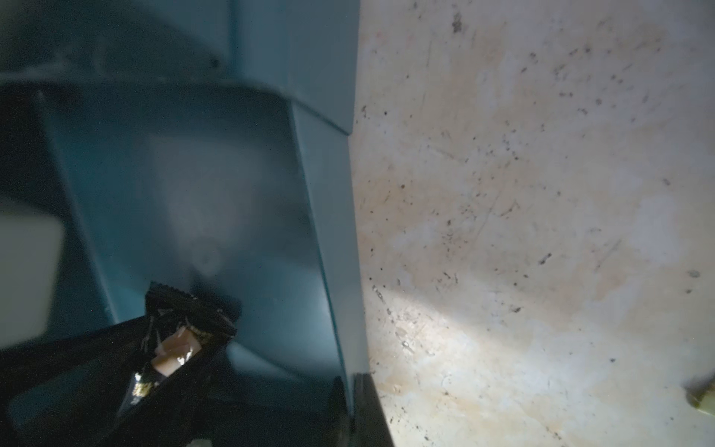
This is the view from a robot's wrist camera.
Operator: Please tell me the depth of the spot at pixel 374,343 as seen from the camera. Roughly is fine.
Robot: around 135 mm
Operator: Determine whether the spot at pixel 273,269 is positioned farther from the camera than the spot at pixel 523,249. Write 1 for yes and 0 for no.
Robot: 1
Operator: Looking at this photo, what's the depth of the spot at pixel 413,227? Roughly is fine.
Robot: around 116 mm
